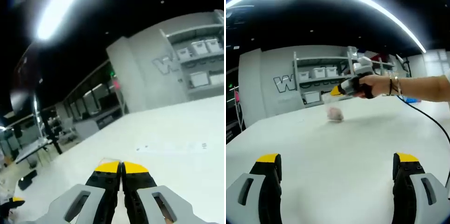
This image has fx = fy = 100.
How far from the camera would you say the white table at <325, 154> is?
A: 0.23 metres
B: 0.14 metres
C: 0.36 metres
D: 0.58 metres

A

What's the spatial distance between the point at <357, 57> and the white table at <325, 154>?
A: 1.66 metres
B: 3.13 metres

B

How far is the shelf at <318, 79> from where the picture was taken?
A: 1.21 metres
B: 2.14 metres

B

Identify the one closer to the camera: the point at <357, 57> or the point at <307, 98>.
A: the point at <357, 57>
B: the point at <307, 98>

B

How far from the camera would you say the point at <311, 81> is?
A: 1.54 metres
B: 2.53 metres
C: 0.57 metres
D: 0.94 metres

B

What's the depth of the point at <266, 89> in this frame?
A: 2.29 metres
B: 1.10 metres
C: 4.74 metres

A

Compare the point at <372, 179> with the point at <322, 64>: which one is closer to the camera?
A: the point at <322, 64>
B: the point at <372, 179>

B

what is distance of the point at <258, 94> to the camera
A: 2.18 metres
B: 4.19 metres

A

